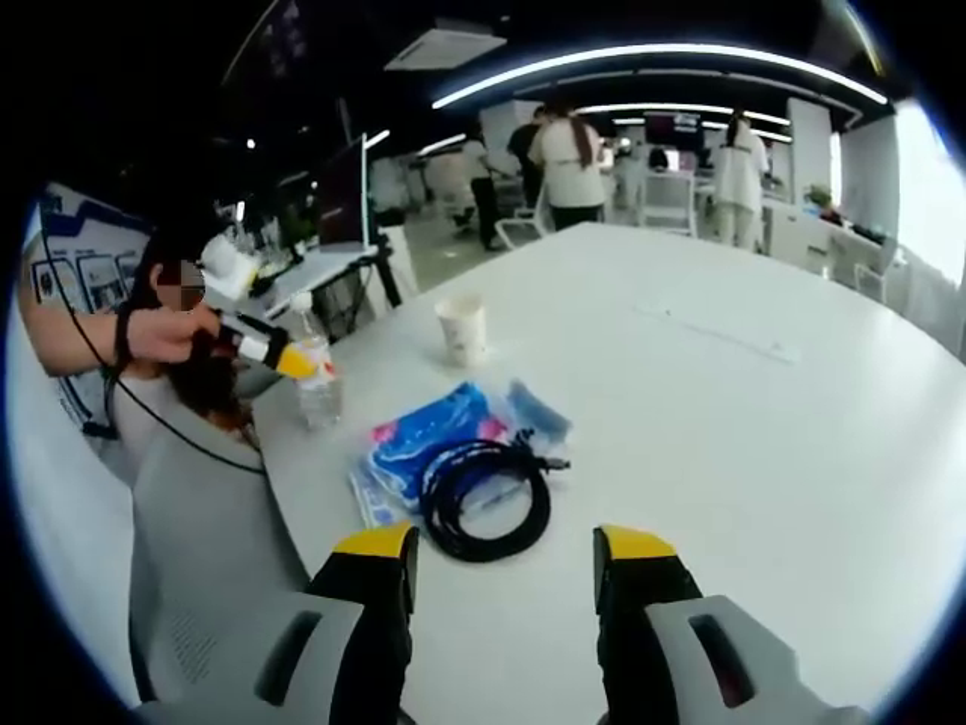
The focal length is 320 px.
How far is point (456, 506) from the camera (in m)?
0.250
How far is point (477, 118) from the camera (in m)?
3.824
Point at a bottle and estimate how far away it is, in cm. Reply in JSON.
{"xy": [320, 391], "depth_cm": 34.5}
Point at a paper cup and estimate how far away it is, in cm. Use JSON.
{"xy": [468, 339], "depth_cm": 41.0}
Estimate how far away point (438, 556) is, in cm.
22.9
